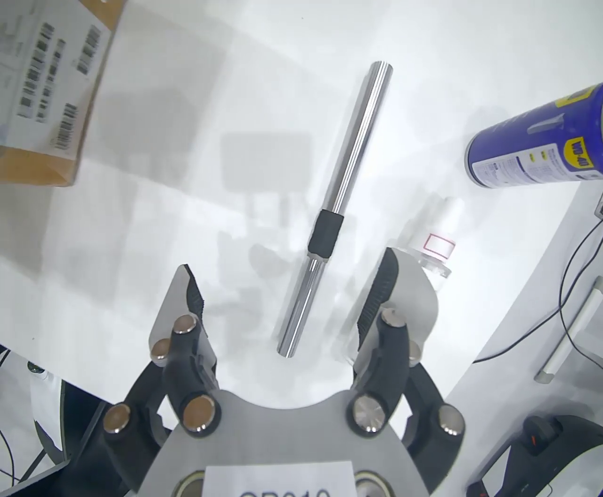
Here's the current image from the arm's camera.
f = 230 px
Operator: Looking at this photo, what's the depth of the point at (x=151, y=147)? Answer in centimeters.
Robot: 17.3
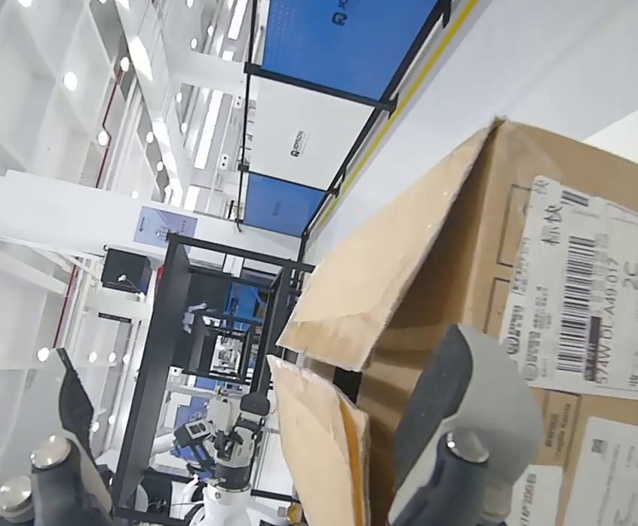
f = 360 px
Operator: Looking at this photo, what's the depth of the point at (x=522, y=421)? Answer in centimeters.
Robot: 8.2
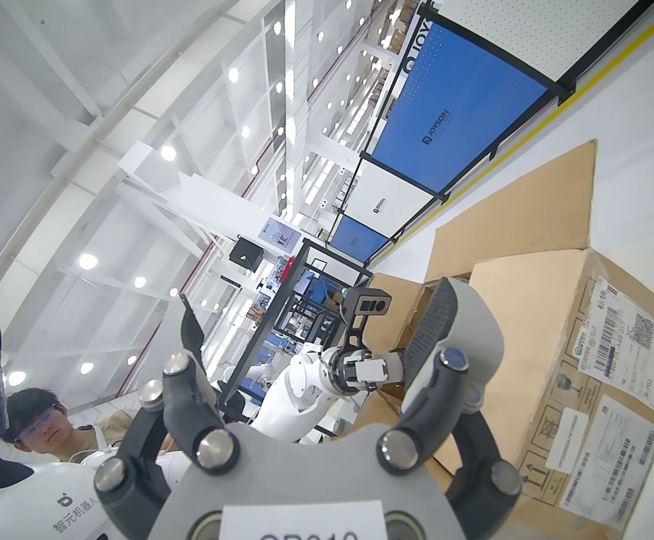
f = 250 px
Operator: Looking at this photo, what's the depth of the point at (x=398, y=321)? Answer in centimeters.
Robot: 49.7
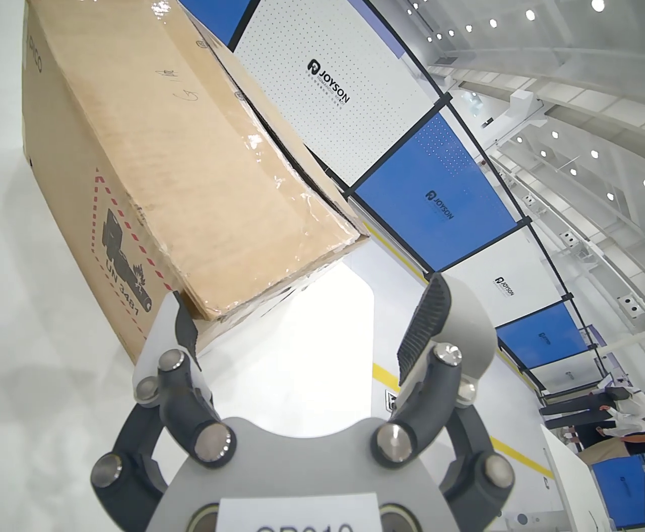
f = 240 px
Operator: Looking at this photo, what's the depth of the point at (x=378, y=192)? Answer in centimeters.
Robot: 244.8
